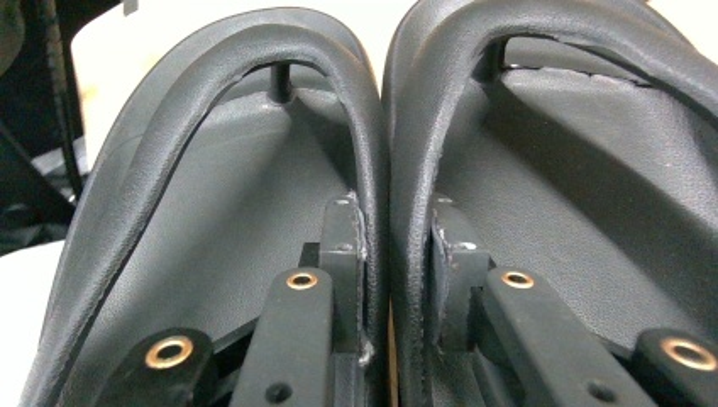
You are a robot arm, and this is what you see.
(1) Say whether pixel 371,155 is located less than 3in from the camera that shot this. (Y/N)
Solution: N.
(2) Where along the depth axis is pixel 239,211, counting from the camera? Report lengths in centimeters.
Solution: Maybe 17cm.
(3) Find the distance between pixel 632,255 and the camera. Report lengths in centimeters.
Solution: The depth is 15cm.
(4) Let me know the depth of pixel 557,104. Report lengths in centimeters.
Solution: Roughly 18cm from the viewpoint.
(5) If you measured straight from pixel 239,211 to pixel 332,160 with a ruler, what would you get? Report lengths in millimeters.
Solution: Approximately 50mm.
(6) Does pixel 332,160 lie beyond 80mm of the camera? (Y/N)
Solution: Y.
